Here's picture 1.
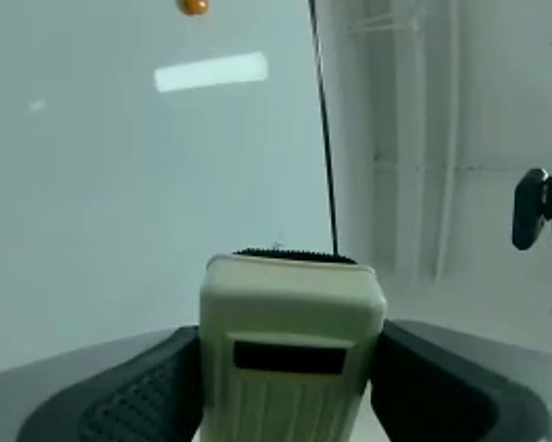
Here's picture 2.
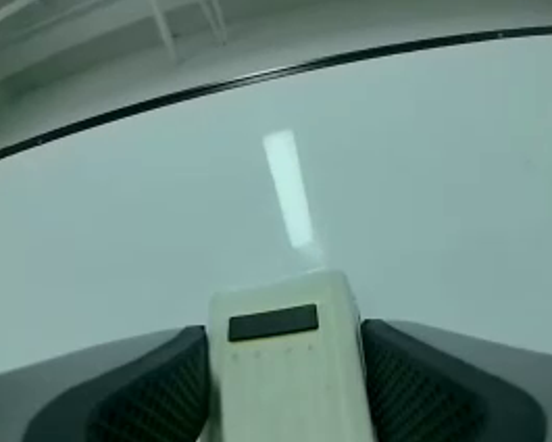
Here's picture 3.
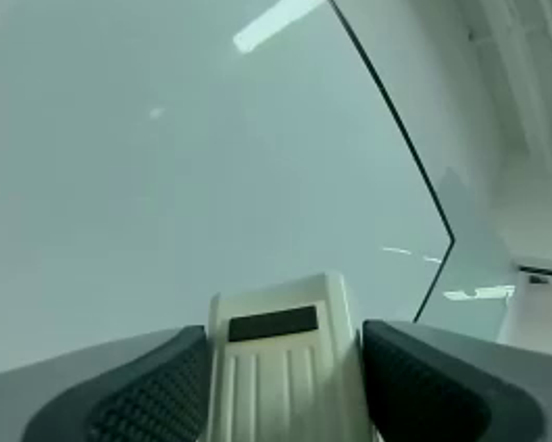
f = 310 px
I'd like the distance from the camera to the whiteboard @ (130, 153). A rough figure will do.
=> 0.4 meters
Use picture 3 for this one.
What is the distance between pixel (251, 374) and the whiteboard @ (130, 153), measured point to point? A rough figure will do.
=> 0.4 meters
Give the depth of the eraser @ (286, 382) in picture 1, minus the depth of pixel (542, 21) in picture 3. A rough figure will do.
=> -1.3 meters
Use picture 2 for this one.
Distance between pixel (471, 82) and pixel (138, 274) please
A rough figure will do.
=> 0.3 meters
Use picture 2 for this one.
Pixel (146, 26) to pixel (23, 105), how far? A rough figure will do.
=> 1.0 meters
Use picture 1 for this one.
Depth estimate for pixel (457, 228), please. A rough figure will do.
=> 2.4 meters
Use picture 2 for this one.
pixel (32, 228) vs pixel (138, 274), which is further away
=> Pixel (32, 228)
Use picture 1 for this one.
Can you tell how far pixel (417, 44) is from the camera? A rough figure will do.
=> 1.5 meters
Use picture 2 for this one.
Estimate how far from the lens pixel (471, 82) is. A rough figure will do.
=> 0.2 meters
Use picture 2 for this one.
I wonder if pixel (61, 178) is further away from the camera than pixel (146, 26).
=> No
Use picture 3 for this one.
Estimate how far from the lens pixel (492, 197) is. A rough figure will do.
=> 2.0 meters
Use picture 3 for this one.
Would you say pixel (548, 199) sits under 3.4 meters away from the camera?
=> Yes
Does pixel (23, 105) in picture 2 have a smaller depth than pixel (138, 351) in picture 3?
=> No
